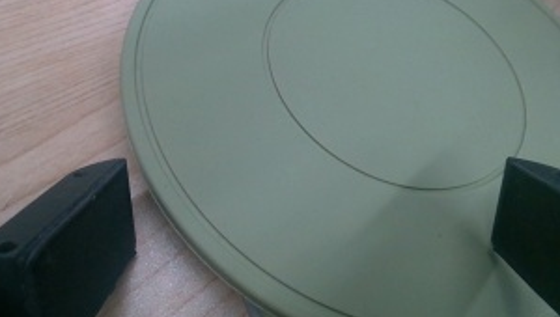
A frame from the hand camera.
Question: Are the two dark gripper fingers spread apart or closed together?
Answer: The two dark gripper fingers are spread apart.

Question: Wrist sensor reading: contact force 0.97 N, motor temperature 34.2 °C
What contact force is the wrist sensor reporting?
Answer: The wrist sensor reports a contact force of 0.97 N.

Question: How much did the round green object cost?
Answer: Can't tell from the photo.

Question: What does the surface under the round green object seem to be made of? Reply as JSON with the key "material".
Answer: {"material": "wood or wood-look laminate"}

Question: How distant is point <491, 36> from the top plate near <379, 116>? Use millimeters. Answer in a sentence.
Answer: That's roughly 62 millimetres.

